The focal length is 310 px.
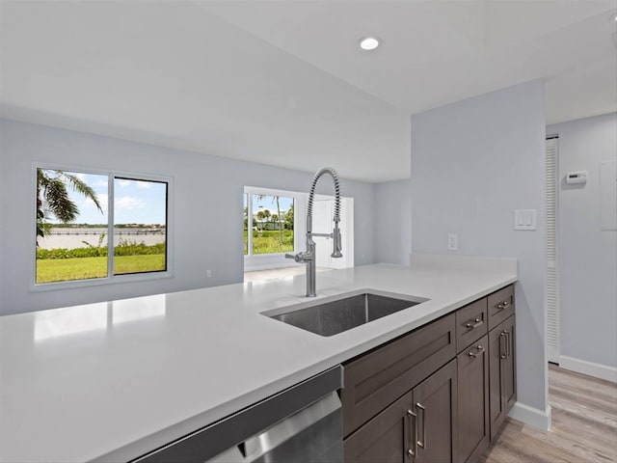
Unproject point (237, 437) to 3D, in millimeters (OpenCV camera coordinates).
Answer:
(-130, 378, 571)

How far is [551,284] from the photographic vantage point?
2.86 m

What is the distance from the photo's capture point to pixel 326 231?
28.0ft

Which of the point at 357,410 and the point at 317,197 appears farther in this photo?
the point at 317,197

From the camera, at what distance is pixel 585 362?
2660mm

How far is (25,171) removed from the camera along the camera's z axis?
146 inches

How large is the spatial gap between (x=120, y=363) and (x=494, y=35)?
2261 mm

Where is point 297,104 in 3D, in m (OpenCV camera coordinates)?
(-0.11, -1.28, 3.15)

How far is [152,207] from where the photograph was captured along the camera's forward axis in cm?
484

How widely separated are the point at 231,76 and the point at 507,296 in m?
2.60

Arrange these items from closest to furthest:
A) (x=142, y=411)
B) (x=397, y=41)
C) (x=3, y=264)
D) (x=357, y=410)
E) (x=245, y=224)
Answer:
(x=142, y=411)
(x=357, y=410)
(x=397, y=41)
(x=3, y=264)
(x=245, y=224)

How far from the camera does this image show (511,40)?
1695 millimetres

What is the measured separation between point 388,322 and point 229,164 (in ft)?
17.0

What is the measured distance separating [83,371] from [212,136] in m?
4.08

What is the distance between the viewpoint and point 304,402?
679 millimetres

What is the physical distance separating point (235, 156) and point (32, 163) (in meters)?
2.73

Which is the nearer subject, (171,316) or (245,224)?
(171,316)

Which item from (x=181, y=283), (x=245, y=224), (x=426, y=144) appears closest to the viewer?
(x=426, y=144)

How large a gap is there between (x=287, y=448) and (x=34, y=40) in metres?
2.89

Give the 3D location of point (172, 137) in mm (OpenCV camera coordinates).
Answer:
(-1895, -1305, 4320)

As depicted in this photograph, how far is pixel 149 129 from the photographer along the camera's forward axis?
157 inches

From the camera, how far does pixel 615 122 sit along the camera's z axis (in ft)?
8.57

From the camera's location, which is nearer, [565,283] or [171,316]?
[171,316]
